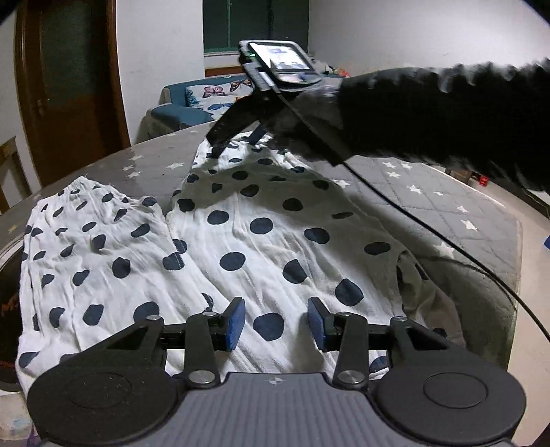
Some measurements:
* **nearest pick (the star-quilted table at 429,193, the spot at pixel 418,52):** the star-quilted table at 429,193
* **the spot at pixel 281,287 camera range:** 177 mm
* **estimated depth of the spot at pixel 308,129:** 268 mm
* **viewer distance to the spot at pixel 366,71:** 2563 mm
